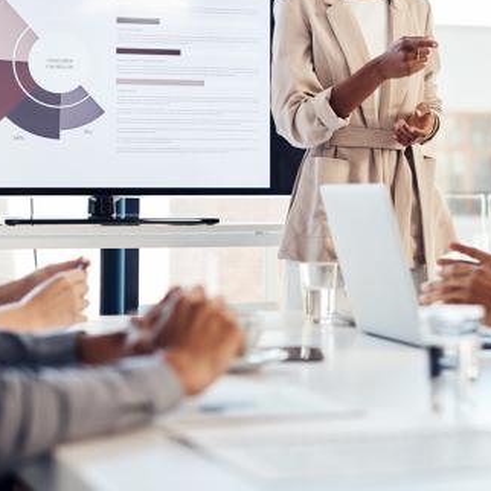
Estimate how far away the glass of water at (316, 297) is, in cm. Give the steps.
Opposite edges: (318, 262), (322, 324)
True span across the line of sight ≈ 10.1 cm
Span in pixels = √((322 − 318)² + (324 − 262)²) = 62 px
Focal length ≈ 1310 px
Depth = focal length × true span / span in pixels = 1310 × 10.1 / 62 = 213.4 cm
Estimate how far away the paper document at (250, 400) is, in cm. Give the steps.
Opposite edges: (167, 415), (358, 409)
True span across the line of sight ≈ 19.5 cm
Span in pixels = √((358 − 167)² + (415 − 409)²) = 191 px
Depth = focal length × true span / span in pixels = 1310 × 19.5 / 191 = 133.7 cm
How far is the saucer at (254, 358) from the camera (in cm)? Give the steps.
Opposite edges: (228, 371), (285, 351)
True span across the line of sight ≈ 7.5 cm
Span in pixels = √((285 − 228)² + (371 − 351)²) = 60 px
Depth = focal length × true span / span in pixels = 1310 × 7.5 / 60 = 163.8 cm
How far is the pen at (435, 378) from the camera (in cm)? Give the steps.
Opposite edges: (434, 344), (439, 412)
True span across the line of sight ≈ 7.8 cm
Span in pixels = √((439 − 434)² + (412 − 344)²) = 68 px
Depth = focal length × true span / span in pixels = 1310 × 7.8 / 68 = 150.3 cm
